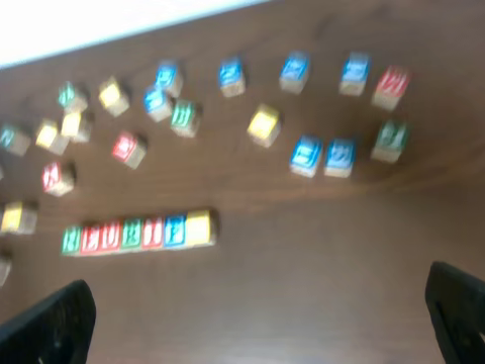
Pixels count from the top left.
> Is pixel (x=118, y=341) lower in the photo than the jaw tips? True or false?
True
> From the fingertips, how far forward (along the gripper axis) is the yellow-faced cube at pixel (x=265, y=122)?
~35 cm
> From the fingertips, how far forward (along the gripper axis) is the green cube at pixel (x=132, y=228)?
~29 cm
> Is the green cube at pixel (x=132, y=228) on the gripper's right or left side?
Left
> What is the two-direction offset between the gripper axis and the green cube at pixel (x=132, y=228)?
15 cm left / 16 cm down
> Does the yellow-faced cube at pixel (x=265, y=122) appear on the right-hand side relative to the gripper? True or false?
True
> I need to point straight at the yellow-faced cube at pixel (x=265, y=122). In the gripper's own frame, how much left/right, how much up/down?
2 cm right / 4 cm down
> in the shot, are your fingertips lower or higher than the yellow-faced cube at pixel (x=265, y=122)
Lower
